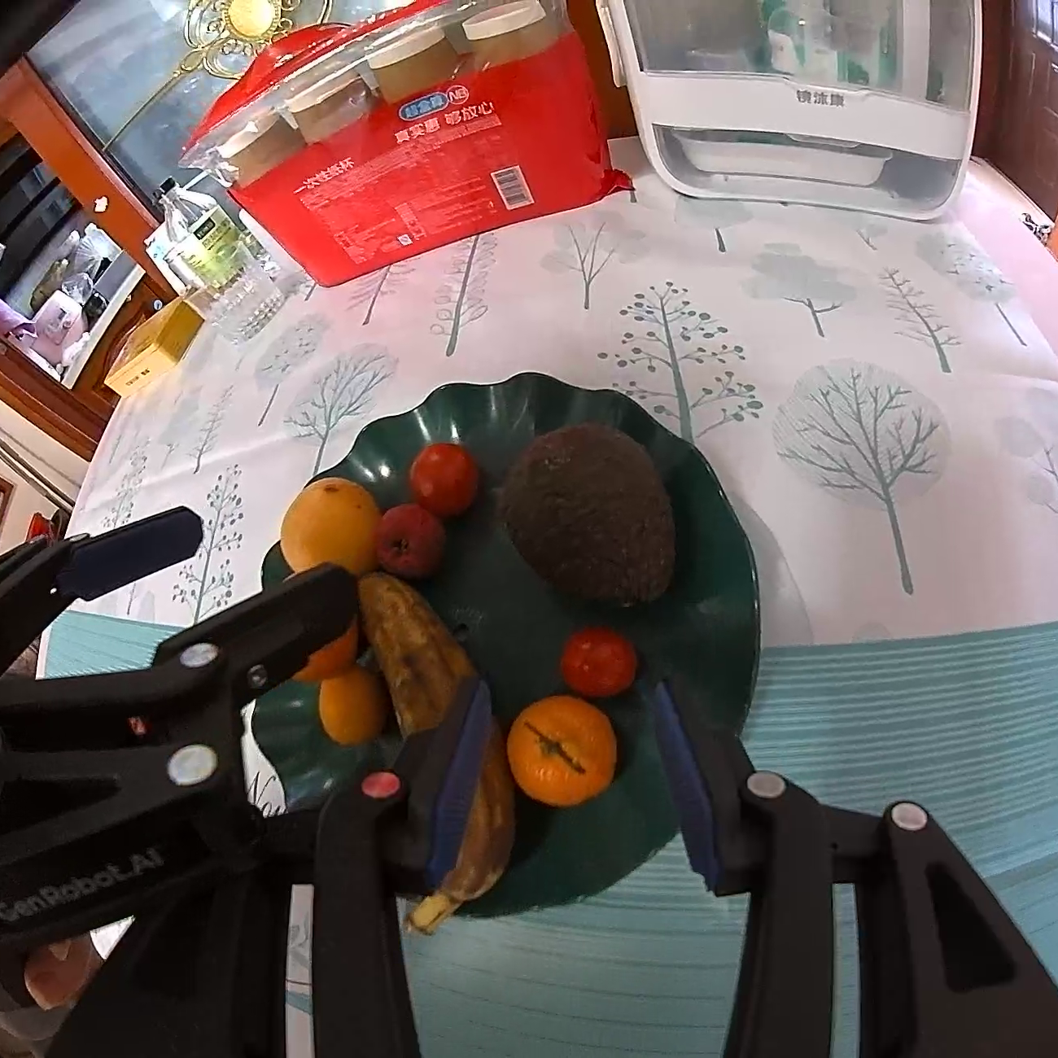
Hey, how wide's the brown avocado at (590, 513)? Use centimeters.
5.8
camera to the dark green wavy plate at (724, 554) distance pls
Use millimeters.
180
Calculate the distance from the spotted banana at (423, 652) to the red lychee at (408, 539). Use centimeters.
5.5
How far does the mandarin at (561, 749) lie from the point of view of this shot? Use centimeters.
15.5
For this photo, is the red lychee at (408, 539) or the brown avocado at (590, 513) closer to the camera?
brown avocado
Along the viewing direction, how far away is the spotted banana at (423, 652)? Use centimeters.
17.8
